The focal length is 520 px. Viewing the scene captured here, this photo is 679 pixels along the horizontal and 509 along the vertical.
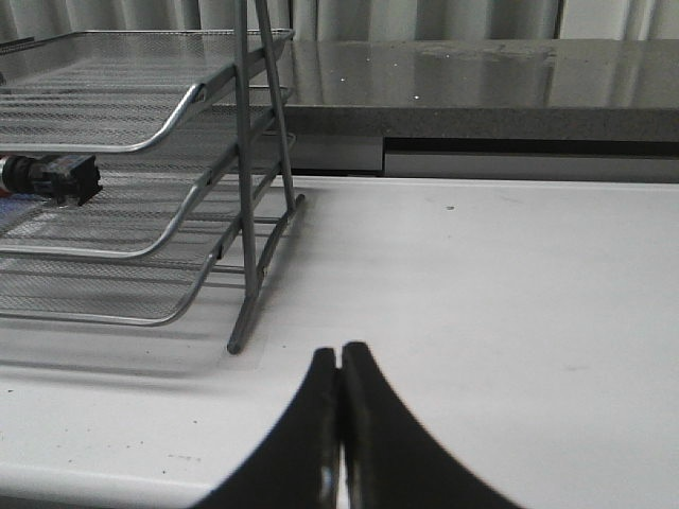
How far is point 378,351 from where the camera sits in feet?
1.27

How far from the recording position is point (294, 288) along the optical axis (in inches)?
18.27

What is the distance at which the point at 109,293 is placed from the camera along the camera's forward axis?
0.45m

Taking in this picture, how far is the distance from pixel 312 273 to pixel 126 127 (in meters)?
0.21

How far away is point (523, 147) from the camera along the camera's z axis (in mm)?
662

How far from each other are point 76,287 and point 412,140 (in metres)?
0.42

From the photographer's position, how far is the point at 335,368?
0.10 metres

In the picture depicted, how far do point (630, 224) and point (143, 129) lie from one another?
19.23 inches

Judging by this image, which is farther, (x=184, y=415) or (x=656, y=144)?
(x=656, y=144)

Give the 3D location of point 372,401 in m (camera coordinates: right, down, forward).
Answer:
(0.006, 0.026, 0.086)

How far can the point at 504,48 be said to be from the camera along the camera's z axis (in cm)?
100.5

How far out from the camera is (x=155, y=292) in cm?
45.0

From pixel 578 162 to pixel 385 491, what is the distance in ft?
2.19

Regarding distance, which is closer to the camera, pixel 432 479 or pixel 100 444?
pixel 432 479

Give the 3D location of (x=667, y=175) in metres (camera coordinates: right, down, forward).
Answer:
(0.402, -0.081, 0.640)

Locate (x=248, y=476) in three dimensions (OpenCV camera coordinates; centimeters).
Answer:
(-1.1, 3.0, 6.7)

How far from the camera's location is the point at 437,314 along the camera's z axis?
42.6cm

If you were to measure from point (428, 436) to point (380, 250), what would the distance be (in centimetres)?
44.7

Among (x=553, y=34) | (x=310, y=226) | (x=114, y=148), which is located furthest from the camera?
(x=553, y=34)

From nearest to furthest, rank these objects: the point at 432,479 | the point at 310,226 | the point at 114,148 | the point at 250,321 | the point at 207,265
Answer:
the point at 432,479 < the point at 114,148 < the point at 207,265 < the point at 250,321 < the point at 310,226

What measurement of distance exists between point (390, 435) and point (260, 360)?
1.040ft

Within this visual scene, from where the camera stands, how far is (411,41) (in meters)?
1.11

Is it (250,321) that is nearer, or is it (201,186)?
(201,186)
